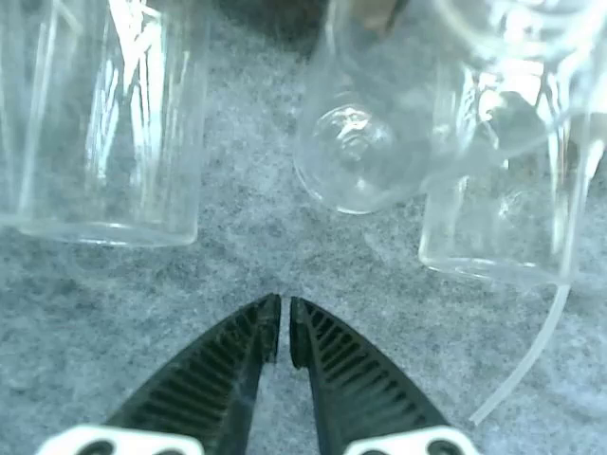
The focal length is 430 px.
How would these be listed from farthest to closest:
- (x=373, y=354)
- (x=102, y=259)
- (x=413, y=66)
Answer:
(x=413, y=66) > (x=102, y=259) > (x=373, y=354)

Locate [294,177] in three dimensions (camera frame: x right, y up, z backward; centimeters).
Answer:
(-0.7, 1.6, -13.9)

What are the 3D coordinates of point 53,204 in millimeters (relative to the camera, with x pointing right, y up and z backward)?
(-78, 7, -129)

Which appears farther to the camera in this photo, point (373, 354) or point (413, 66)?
point (413, 66)

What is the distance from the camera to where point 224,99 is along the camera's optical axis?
139 millimetres

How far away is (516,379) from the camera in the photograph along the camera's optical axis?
0.467ft

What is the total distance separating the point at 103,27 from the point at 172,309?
0.092 meters

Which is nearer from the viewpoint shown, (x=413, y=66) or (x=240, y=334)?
(x=240, y=334)

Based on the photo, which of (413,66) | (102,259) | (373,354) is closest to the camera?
(373,354)

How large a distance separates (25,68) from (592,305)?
20.2 centimetres

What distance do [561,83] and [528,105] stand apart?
0.053ft

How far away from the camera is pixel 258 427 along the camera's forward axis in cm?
13.0

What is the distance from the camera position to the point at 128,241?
0.130 m

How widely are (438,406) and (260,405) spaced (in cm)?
5.7

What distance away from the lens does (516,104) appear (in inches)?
6.04

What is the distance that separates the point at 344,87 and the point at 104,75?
77 millimetres

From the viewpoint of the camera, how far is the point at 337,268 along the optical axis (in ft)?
0.454

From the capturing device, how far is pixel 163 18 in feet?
0.457

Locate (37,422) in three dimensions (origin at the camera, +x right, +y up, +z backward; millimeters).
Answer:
(-79, -56, -122)

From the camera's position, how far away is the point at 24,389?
0.401 ft

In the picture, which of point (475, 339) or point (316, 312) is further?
point (475, 339)

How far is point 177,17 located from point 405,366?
0.444 ft

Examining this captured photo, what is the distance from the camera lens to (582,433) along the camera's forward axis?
0.143 m
